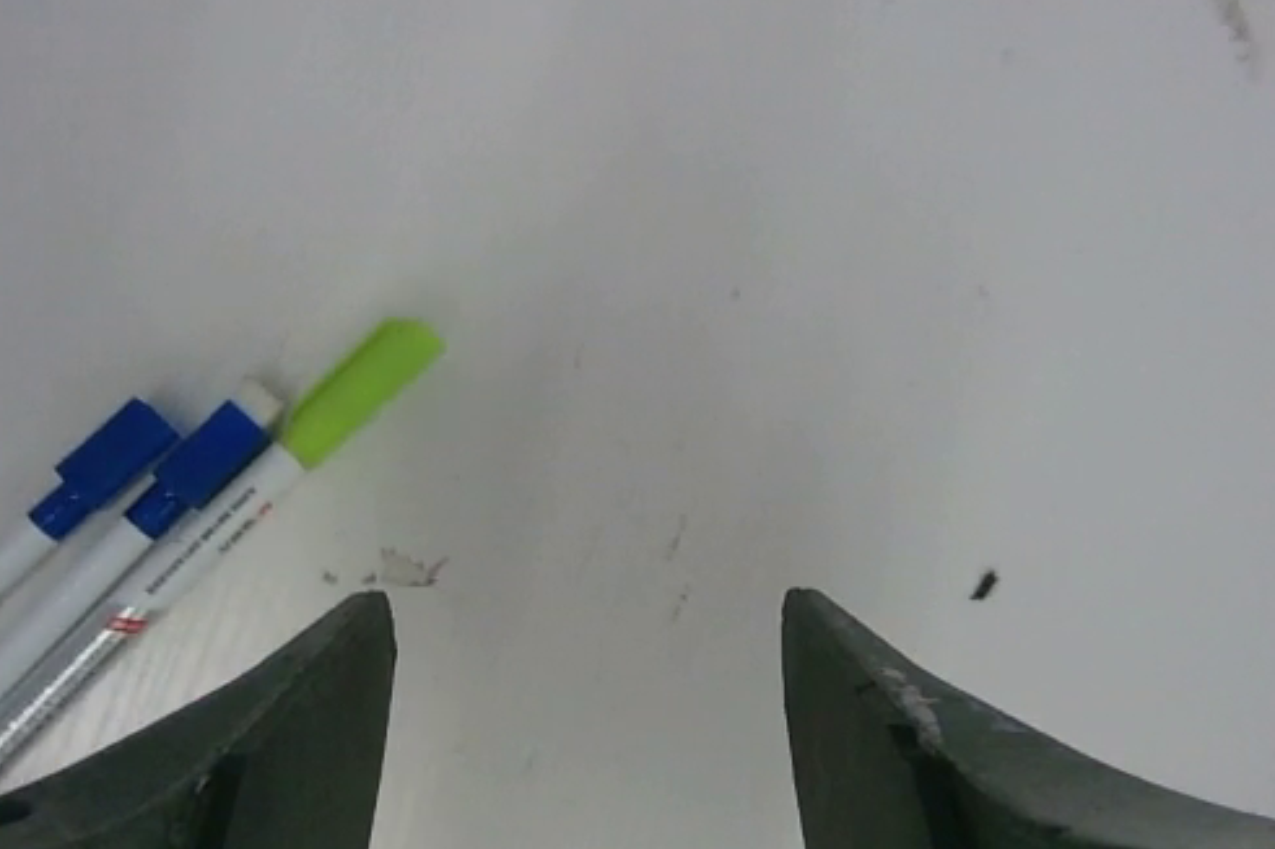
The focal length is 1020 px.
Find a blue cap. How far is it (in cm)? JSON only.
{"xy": [136, 432], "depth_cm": 21.2}
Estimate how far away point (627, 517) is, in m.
0.25
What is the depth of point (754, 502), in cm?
25.7
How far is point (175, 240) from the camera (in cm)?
22.7
